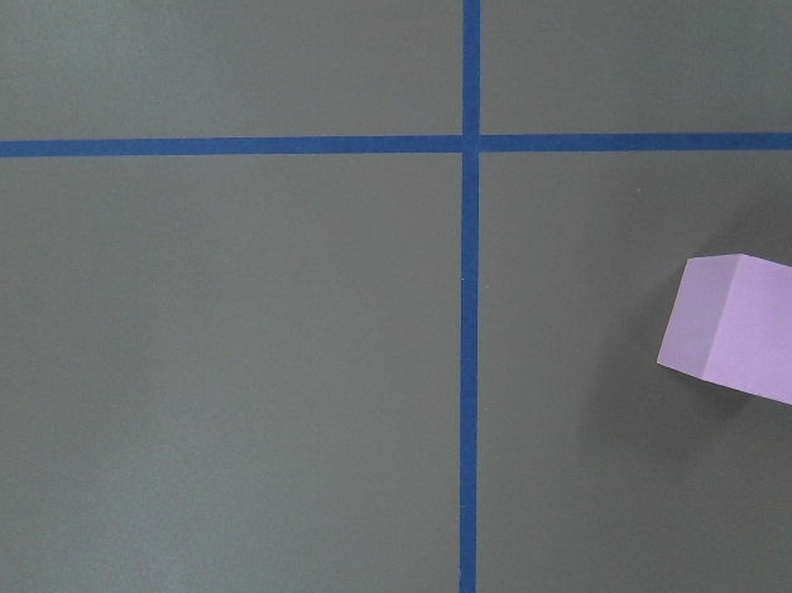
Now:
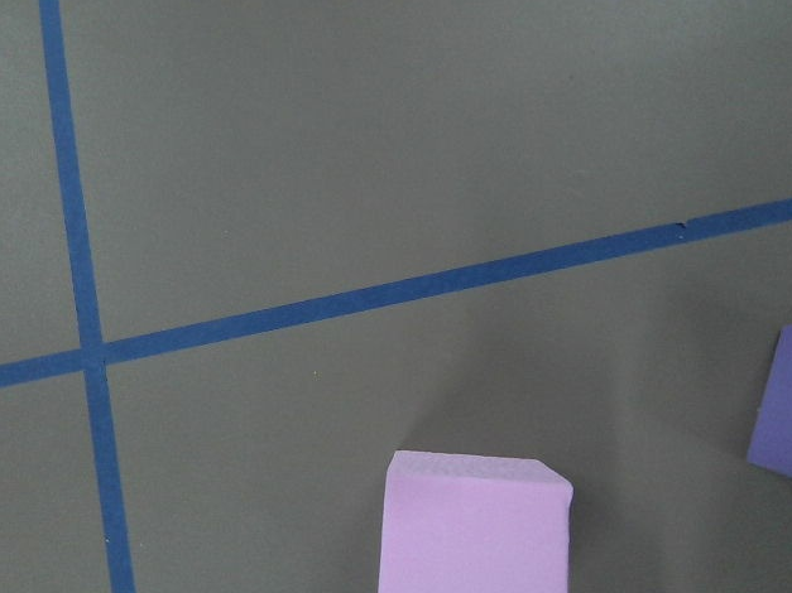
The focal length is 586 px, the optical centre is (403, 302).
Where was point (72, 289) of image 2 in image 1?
[462, 87]
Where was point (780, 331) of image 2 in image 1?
out of view
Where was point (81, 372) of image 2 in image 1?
[460, 154]
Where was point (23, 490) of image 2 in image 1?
[404, 232]
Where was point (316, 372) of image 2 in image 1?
[640, 189]
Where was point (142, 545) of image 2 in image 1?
[487, 288]
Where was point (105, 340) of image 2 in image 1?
[482, 132]
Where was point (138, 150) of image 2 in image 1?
out of view
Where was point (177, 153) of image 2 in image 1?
out of view
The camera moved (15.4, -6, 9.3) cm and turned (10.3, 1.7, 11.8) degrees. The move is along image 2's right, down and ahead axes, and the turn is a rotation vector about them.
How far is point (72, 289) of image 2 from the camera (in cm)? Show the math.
In image 1: (462, 87)
Lens distortion: small
With the camera's turn undone = (462, 87) rotated by (-10.3, -1.7, -11.8) degrees = (410, 195)
Disparity in x = 410 - 72 = 338 px
Pixels from centre = 410 - 403 = 7 px
Depth = (focal length * move right - pixels from centre * move ahead) / disparity = (586 * 15.4 - 7 * 9.3) / 338 = (9024.4 - 65.1) / 338 = 8959.3 / 338 = 26.5 cm
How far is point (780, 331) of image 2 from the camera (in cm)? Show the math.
In image 1: out of view, so can't triangulate
Depth ~ 25.0 cm
